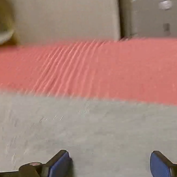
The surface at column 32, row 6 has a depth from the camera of 71.7 in.
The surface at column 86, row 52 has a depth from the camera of 14.4 in.
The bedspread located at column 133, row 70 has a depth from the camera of 11.2 in.
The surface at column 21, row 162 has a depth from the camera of 6.1 in.
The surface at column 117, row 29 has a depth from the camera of 58.7 in.
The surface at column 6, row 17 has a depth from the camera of 73.4 in.
